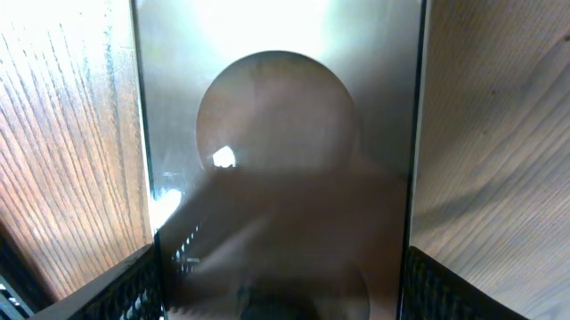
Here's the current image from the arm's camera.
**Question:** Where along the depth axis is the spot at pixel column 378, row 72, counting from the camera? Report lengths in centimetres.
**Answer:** 11.1 centimetres

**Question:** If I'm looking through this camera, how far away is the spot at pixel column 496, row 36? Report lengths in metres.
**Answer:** 0.167 metres

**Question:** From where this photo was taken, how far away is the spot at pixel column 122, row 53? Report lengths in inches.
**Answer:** 6.4 inches

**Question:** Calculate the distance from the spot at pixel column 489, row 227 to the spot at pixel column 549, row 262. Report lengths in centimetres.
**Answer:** 11.7 centimetres

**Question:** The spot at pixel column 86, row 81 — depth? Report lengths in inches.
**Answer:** 6.8 inches

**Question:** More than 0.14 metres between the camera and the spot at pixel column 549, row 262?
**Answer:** yes

